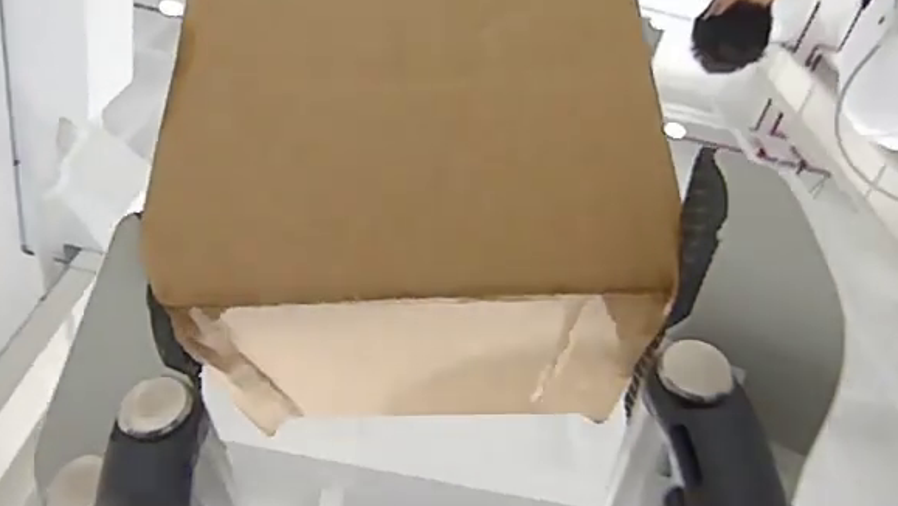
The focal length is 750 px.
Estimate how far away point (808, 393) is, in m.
0.088
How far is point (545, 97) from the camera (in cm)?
11.0
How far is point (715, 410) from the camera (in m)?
0.082
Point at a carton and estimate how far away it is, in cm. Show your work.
Location: (413, 106)
Opposite edges: (149, 181), (673, 168)
Apparent span = √((673 - 149)² + (181 - 168)²) = 524 px
True span ≈ 7.3 cm
Distance from the camera = focal length · true span / apparent span = 750 · 7.3 / 524 = 10.4 cm
